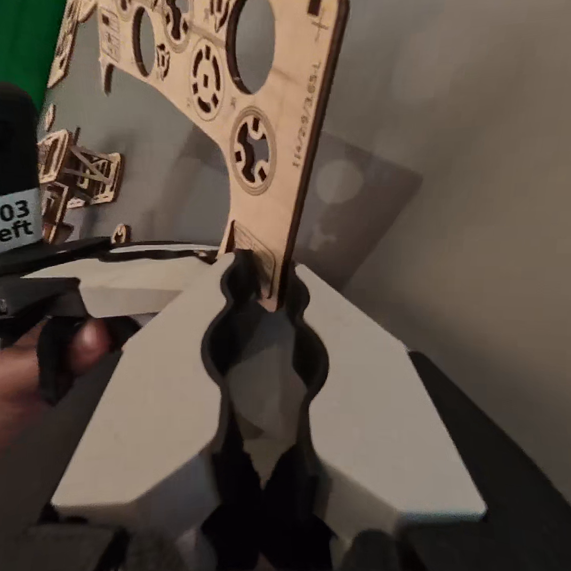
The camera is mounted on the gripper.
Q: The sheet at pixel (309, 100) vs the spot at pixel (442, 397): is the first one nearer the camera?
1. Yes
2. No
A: 2
